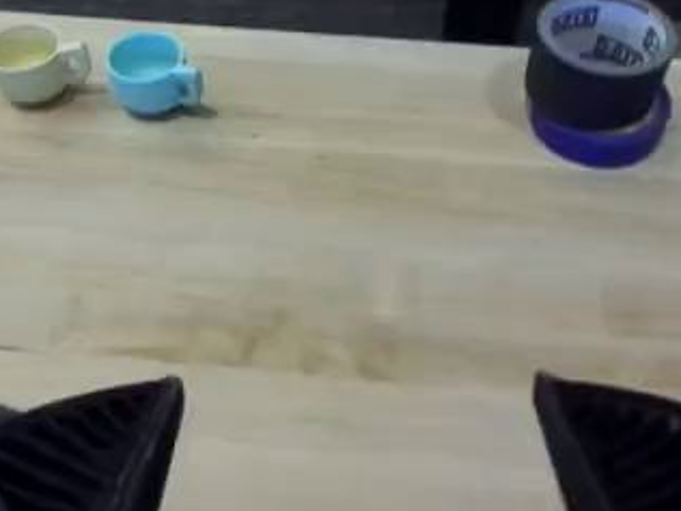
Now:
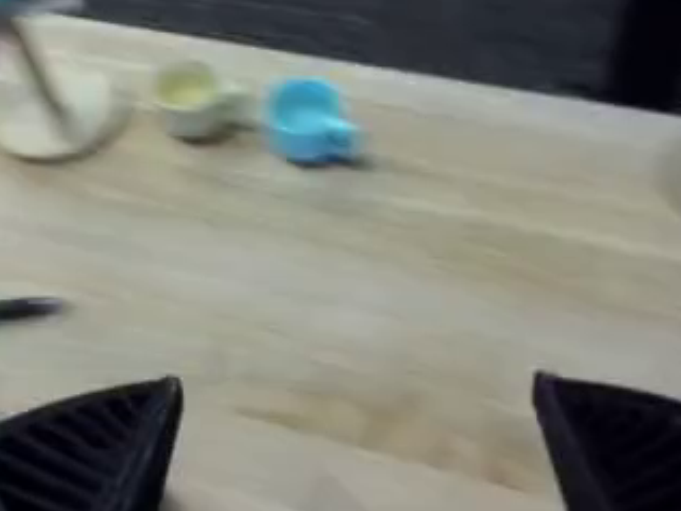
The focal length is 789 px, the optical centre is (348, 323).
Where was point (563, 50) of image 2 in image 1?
hidden
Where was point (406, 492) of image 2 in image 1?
[286, 401]
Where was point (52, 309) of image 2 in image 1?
out of view
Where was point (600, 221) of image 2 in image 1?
[439, 140]
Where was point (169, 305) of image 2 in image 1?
[21, 261]
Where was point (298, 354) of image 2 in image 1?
[163, 290]
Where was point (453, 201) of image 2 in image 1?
[300, 136]
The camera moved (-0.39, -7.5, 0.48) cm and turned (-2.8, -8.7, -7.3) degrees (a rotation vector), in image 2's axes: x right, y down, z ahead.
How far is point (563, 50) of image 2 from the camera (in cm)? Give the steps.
Match in image 1: hidden, so can't triangulate
Depth by eye ≈ 189.3 cm
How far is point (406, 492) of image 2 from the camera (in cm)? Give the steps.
Match in image 1: (286, 401)
Lens distortion: small
With the camera's turn undone = (286, 401) rotated by (2.8, 8.7, 7.3) degrees = (399, 361)
Parallax in y = 361 - 492 = -131 px
Pixels from centre = 361 - 323 = 38 px
Depth = (focal length × move down - pixels from centre × move ahead) / parallax = (789 × (-7.5) - 38 × 0.48) / (-131) = (-5917.5 - 18.24) / (-131) = -5935.74 / (-131) = 45.3 cm
